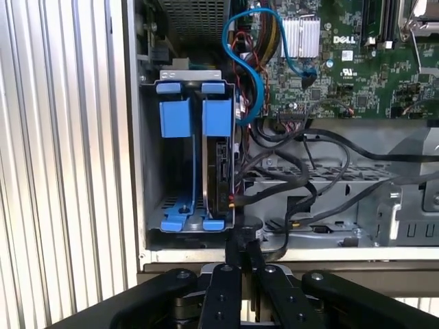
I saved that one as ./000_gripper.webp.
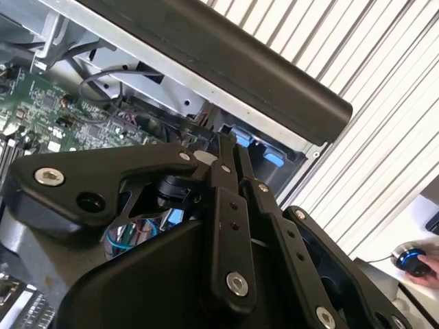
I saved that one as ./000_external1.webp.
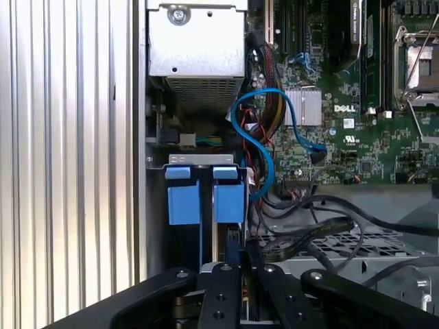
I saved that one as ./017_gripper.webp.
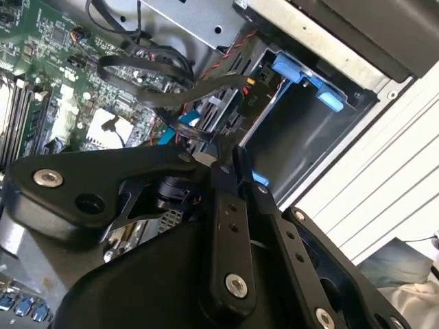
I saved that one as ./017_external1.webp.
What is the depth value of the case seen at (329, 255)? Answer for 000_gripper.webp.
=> 0.208 m
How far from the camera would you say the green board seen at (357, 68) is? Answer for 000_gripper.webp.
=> 0.330 m
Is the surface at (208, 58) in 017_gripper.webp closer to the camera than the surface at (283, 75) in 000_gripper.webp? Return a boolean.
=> True
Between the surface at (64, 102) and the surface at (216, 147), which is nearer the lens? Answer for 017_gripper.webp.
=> The surface at (216, 147)
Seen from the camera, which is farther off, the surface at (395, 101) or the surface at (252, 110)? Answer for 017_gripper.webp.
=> The surface at (395, 101)
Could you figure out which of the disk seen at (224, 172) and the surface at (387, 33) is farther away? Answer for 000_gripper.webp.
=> The surface at (387, 33)
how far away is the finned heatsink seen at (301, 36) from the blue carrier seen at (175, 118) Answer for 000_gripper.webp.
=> 0.210 m
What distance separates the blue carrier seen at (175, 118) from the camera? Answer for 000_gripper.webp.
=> 0.200 m
